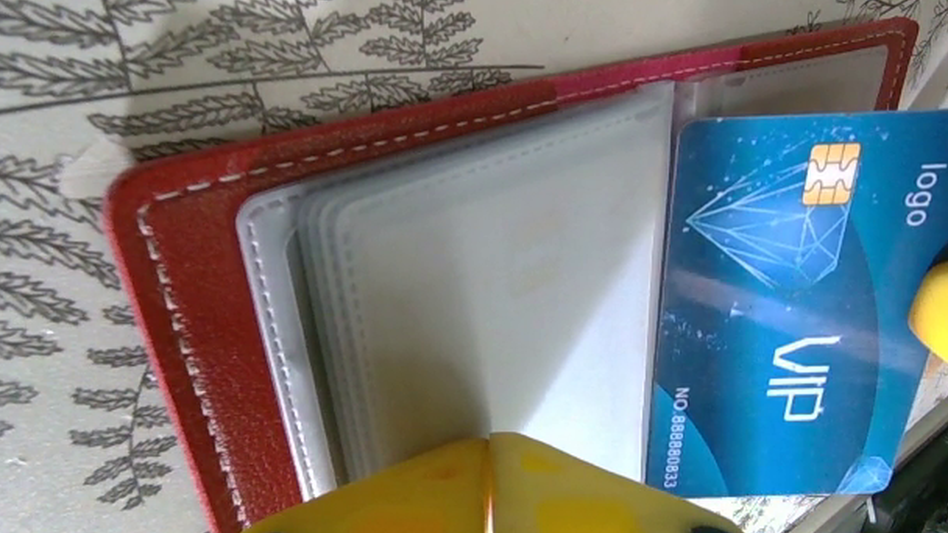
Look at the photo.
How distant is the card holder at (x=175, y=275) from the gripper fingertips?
Approximately 55 mm.

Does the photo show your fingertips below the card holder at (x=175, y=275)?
Yes.

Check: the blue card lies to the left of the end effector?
No.

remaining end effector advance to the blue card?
Approximately 28 mm.

